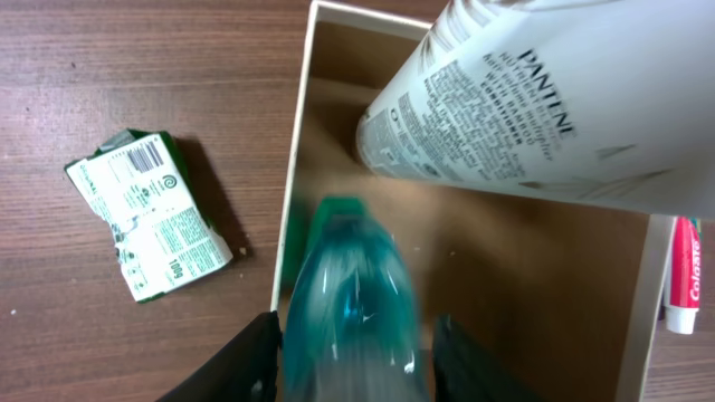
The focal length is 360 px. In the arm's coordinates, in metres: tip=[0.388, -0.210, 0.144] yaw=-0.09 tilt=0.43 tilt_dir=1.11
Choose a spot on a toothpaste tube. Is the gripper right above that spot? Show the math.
Toothpaste tube: at (682, 299)
Spot straight below the gripper: (318, 237)
Gap right in the image ≈ 0.285 m
Gap up in the image ≈ -0.051 m
Image right, in the arm's axes = (cos(yaw), sin(yaw)) = (cos(-0.09), sin(-0.09)) = (0.996, -0.090)
Image up, in the arm's axes = (-sin(yaw), cos(yaw)) = (0.090, 0.996)
Move = gap right × image right + gap up × image up = 0.285 × (0.996, -0.090) + (-0.051) × (0.090, 0.996) = (0.279, -0.076) m
Target = tip + move = (0.388, -0.210) + (0.279, -0.076) = (0.667, -0.286) m
Distance to move = √(0.279² + (-0.076)²) = 0.289 m
Lined up (within 0.02 m)? 0.289 ≥ 0.02, so no
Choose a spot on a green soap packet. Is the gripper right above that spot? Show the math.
Green soap packet: at (130, 179)
Spot straight below the gripper: (318, 237)
Gap right in the image ≈ -0.104 m
Gap up in the image ≈ 0.039 m
Image right, in the arm's axes = (cos(yaw), sin(yaw)) = (cos(-0.09), sin(-0.09)) = (0.996, -0.090)
Image up, in the arm's axes = (-sin(yaw), cos(yaw)) = (0.090, 0.996)
Move = gap right × image right + gap up × image up = -0.104 × (0.996, -0.090) + 0.039 × (0.090, 0.996) = (-0.100, 0.048) m
Target = tip + move = (0.388, -0.210) + (-0.100, 0.048) = (0.288, -0.162) m
Distance to move = √((-0.100)² + 0.048²) = 0.111 m
Lined up (within 0.02 m)? 0.111 ≥ 0.02, so no
